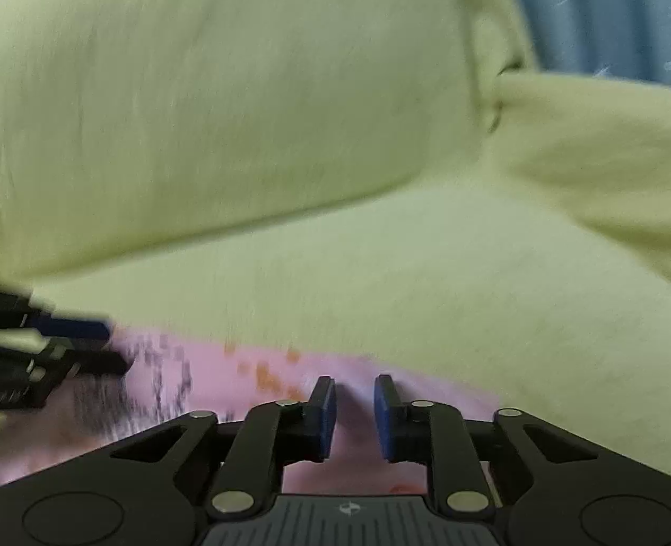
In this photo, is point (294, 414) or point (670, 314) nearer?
point (294, 414)

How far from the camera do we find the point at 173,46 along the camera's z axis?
364 mm

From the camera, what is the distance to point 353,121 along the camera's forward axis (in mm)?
441

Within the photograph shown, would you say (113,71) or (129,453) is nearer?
(129,453)

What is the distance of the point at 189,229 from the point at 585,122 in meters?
0.45

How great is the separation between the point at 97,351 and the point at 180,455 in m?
0.18

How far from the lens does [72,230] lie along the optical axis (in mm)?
410

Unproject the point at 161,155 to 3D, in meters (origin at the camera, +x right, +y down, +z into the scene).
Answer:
(-0.194, -0.133, 0.399)

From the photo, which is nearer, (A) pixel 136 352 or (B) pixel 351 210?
(A) pixel 136 352

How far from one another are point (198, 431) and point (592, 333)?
257 millimetres

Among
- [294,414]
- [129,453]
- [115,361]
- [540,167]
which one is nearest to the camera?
[129,453]

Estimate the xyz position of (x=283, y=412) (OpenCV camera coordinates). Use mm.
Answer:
(-13, 34, 92)

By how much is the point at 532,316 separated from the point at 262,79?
0.36m

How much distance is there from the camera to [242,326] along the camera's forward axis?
0.30 meters

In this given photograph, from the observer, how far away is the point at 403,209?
1.513 feet

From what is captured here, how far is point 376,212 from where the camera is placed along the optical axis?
461 mm

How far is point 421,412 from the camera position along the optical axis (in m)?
0.09

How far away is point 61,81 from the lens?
0.34 metres

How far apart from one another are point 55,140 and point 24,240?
0.15m

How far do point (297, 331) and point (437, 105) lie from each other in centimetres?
34.8

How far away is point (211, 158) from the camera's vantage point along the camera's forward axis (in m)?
0.41

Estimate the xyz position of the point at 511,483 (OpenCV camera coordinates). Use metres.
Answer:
(0.035, 0.042, 0.065)

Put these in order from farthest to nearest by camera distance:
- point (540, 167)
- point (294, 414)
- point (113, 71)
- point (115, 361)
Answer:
point (540, 167), point (113, 71), point (115, 361), point (294, 414)
